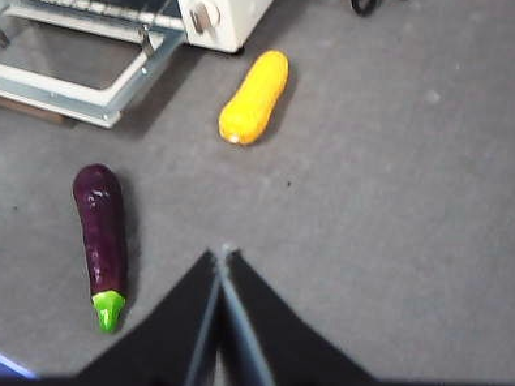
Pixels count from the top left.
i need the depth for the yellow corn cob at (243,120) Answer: 0.585 m
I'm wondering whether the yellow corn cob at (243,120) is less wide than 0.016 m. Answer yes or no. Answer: no
